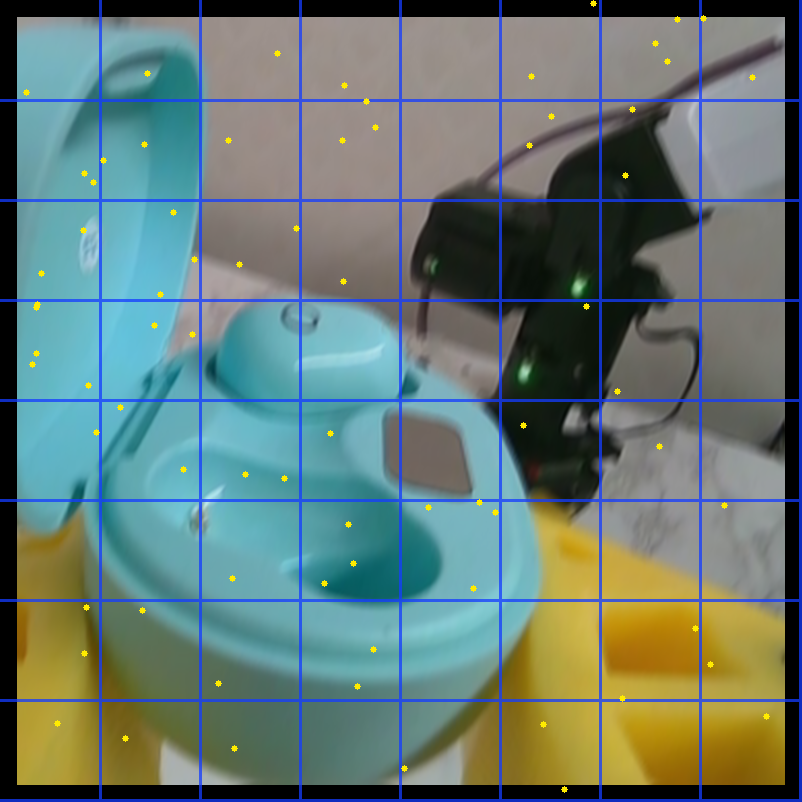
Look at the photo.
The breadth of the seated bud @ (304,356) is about 0.022 metres.
